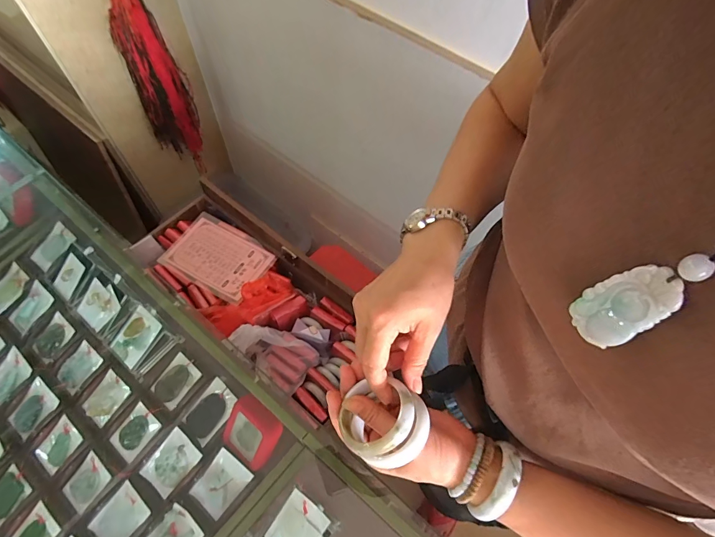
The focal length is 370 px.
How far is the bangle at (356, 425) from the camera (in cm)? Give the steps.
Opposite edges: (362, 379), (362, 456)
Actual size: about 6.5 cm
Size in the image = 456 - 379 = 77 px
Depth = focal length * actual size / size in the image = 370 * 6.5 / 77 = 31.2 cm
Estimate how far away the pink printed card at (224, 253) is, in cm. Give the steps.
Opposite edges: (179, 236), (258, 279)
Actual size: about 19.4 cm
Size in the image = sqrt((258 - 179)^2 + (279 - 236)^2) = 90 px
Depth = focal length * actual size / size in the image = 370 * 19.4 / 90 = 79.8 cm
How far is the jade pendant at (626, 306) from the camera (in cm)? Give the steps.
Opposite edges: (576, 331), (681, 278)
Actual size: about 5.7 cm
Size in the image = sqrt((681 - 576)^2 + (331 - 278)^2) = 118 px
Depth = focal length * actual size / size in the image = 370 * 5.7 / 118 = 17.9 cm
